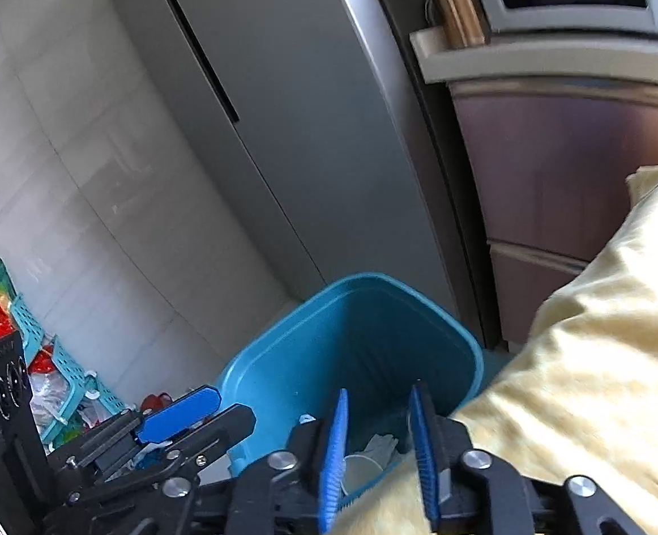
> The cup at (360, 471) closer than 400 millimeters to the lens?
yes
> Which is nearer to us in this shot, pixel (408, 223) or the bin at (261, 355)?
bin at (261, 355)
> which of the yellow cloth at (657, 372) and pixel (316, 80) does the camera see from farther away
pixel (316, 80)
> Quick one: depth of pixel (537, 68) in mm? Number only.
343
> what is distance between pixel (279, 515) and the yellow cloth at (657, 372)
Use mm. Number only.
154
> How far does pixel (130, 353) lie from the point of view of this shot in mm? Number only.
1189
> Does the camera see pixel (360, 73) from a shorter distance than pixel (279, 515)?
no
